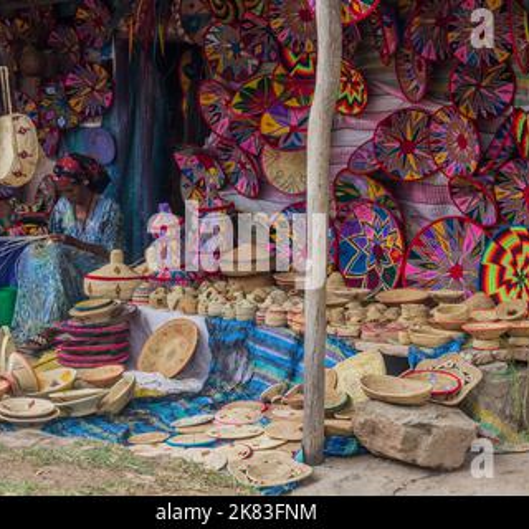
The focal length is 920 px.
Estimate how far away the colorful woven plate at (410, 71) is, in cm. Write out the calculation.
Edges: (414, 50), (408, 100)
True size ≈ 31.3 cm
Size in the image = √((414 - 408)² + (100 - 50)²) = 50 px
Distance from the camera = focal length · true size / size in the image = 920 · 31.3 / 50 = 575.9 cm
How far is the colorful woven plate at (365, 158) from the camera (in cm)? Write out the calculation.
Edges: (368, 139), (368, 174)
True size ≈ 22.4 cm
Size in the image = 174 - 139 = 35 px
Distance from the camera = focal length · true size / size in the image = 920 · 22.4 / 35 = 588.8 cm
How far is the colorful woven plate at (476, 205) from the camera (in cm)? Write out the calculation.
Edges: (451, 178), (496, 223)
True size ≈ 38.2 cm
Size in the image = √((496 - 451)² + (223 - 178)²) = 64 px
Distance from the camera = focal length · true size / size in the image = 920 · 38.2 / 64 = 549.1 cm
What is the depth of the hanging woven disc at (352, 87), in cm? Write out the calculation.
Edges: (350, 62), (344, 115)
True size ≈ 34.5 cm
Size in the image = √((350 - 344)² + (115 - 62)²) = 53 px
Distance from the camera = focal length · true size / size in the image = 920 · 34.5 / 53 = 598.9 cm
